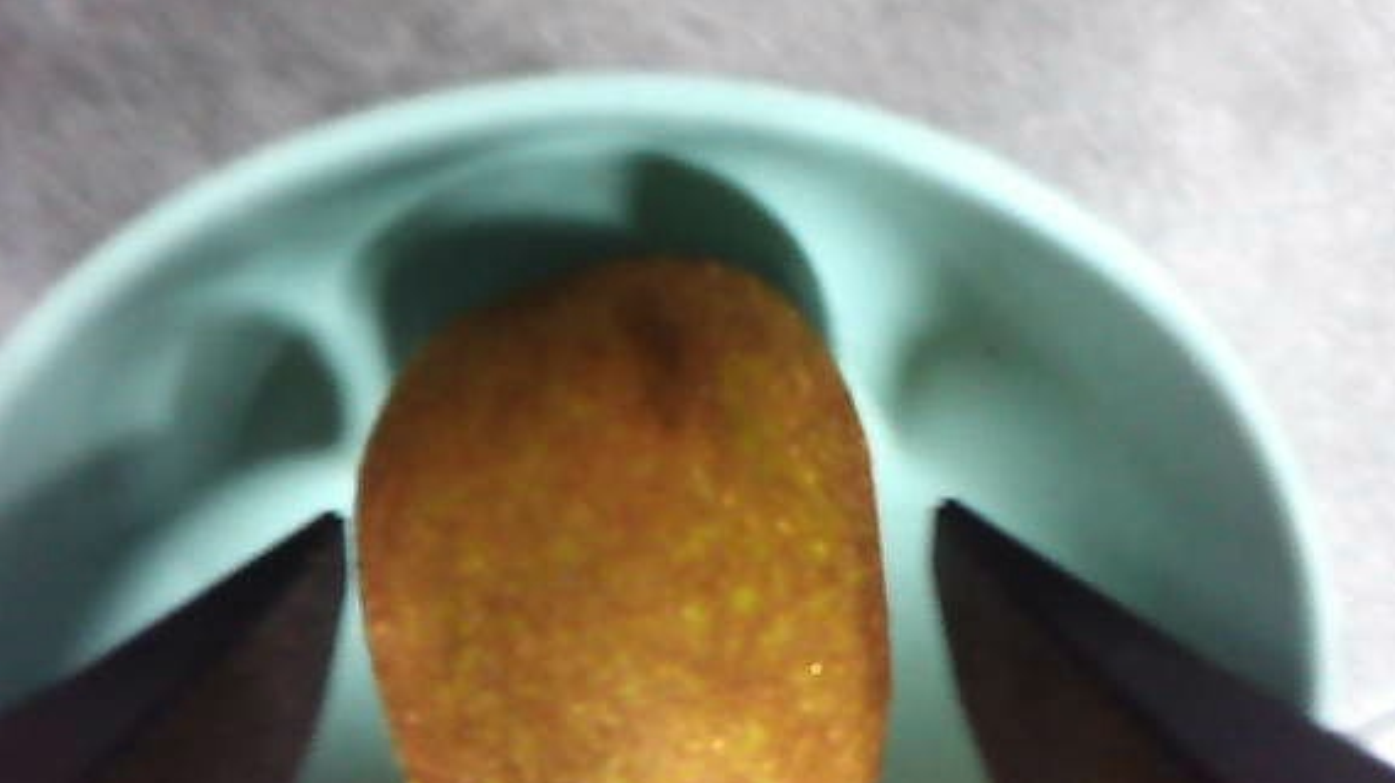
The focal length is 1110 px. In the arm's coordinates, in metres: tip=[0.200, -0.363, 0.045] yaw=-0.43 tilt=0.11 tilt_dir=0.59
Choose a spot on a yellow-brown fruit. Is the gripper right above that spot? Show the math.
Yellow-brown fruit: pixel (627, 536)
Spot straight below the gripper: (654, 537)
Error right in the image ~ -0.004 m
Error up in the image ~ 0.014 m
Image right, in the arm's axes = (cos(yaw), sin(yaw)) = (cos(-0.43), sin(-0.43)) = (0.909, -0.417)
Image up, in the arm's axes = (-sin(yaw), cos(yaw)) = (0.417, 0.909)
Move = error right * image right + error up * image up = -0.004 * (0.909, -0.417) + 0.014 * (0.417, 0.909) = (0.002, 0.014) m
New position = tip + move = (0.200, -0.363) + (0.002, 0.014) = (0.202, -0.349) m
Distance to move = sqrt(0.002**2 + 0.014**2) = 0.014 m
Lined up (within 0.02 m)? 0.014 < 0.02, so yes
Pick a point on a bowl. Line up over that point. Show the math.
Bowl: pixel (1067, 320)
Spot straight below the gripper: (654, 537)
Error right in the image ~ 0.047 m
Error up in the image ~ 0.022 m
Image right, in the arm's axes = (cos(yaw), sin(yaw)) = (cos(-0.43), sin(-0.43)) = (0.909, -0.417)
Image up, in the arm's axes = (-sin(yaw), cos(yaw)) = (0.417, 0.909)
Move = error right * image right + error up * image up = 0.047 * (0.909, -0.417) + 0.022 * (0.417, 0.909) = (0.052, 0.000) m
New position = tip + move = (0.200, -0.363) + (0.052, 0.000) = (0.252, -0.363) m
Distance to move = sqrt(0.052**2 + 0.000**2) = 0.052 m
Lined up already (within 0.02 m)? 0.052 >= 0.02, so no
